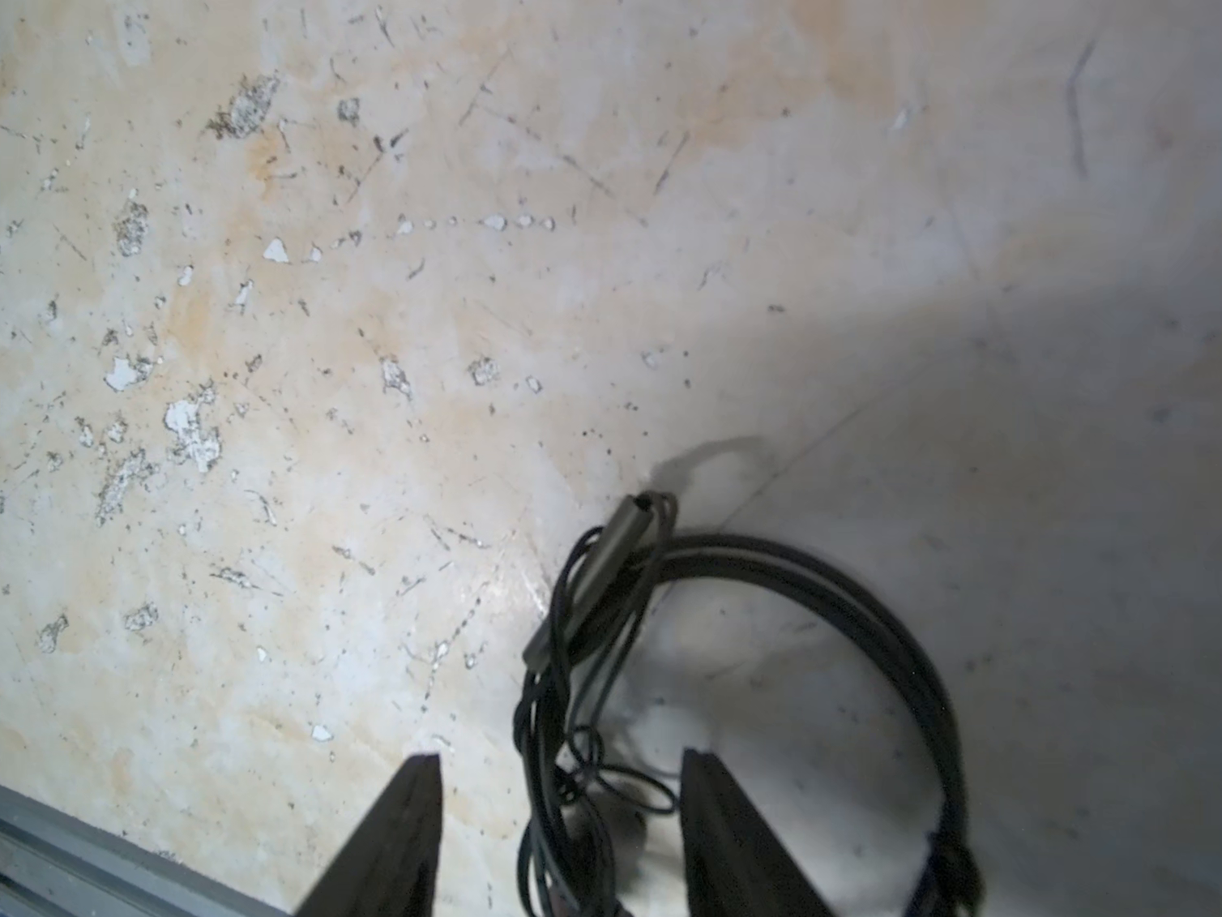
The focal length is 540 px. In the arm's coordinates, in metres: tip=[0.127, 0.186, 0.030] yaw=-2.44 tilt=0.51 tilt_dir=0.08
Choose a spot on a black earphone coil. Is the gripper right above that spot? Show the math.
Black earphone coil: pixel (592, 582)
Going straight down, the gripper lands at: (592, 711)
Offset right in the image ≈ 0.002 m
Offset up in the image ≈ 0.030 m
Image right, in the arm's axes = (cos(yaw), sin(yaw)) = (cos(-2.44), sin(-2.44)) = (-0.764, -0.645)
Image up, in the arm's axes = (-sin(yaw), cos(yaw)) = (0.645, -0.764)
Move = offset right × image right + offset up × image up = 0.002 × (-0.764, -0.645) + 0.030 × (0.645, -0.764) = (0.018, -0.024) m
New position = tip + move = (0.127, 0.186) + (0.018, -0.024) = (0.145, 0.162) m
Length of the move = √(0.018² + (-0.024)²) = 0.030 m
Lined up (within 0.02 m)? 0.030 ≥ 0.02, so no
